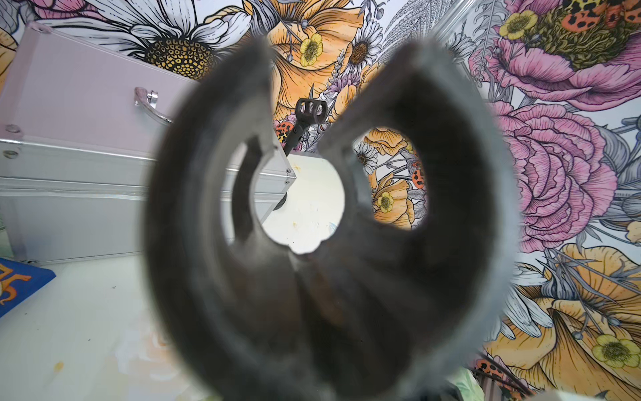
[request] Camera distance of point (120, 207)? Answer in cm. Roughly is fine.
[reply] 22 cm
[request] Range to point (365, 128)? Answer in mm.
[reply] 65 mm
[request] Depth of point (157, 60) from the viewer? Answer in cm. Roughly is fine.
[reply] 36 cm
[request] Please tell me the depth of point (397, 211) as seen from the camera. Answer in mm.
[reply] 743 mm
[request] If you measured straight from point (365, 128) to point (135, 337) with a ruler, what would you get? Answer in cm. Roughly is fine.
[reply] 32 cm
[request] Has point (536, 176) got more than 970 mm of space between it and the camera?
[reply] No
